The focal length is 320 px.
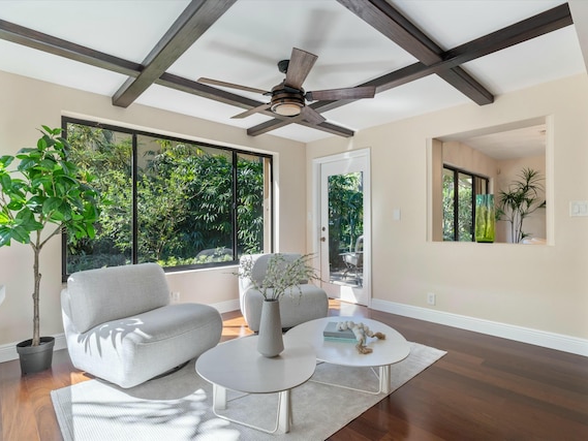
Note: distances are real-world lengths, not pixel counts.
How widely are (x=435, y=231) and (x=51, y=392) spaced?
386 centimetres

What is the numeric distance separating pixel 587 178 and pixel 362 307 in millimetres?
2818

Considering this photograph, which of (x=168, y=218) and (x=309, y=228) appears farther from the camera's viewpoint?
(x=309, y=228)

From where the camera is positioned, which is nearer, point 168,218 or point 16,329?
point 16,329

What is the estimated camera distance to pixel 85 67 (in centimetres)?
280

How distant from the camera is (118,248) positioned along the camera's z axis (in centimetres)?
359

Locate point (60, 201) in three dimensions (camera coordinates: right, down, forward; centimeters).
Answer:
(-178, -14, 255)

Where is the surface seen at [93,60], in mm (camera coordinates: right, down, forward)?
(-1526, -1223, 2533)

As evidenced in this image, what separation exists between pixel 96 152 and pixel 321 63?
2.50 meters

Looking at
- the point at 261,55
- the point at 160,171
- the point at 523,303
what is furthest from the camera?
the point at 160,171

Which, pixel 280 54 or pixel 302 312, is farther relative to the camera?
pixel 302 312

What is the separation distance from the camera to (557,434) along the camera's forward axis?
5.64ft

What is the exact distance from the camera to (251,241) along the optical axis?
4735 mm

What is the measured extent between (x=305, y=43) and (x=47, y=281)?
3.09 metres

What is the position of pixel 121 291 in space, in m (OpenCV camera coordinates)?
(-1.40, 0.58, 2.70)

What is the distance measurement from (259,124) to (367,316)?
2.85 metres

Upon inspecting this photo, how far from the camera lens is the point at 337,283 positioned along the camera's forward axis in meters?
4.91

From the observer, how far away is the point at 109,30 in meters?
2.27

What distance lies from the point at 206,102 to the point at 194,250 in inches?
70.5

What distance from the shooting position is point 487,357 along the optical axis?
2.71 metres

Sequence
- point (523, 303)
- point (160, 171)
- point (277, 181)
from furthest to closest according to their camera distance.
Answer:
point (277, 181) → point (160, 171) → point (523, 303)

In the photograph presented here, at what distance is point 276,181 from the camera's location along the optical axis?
16.1 ft

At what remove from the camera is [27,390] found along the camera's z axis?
7.58 ft
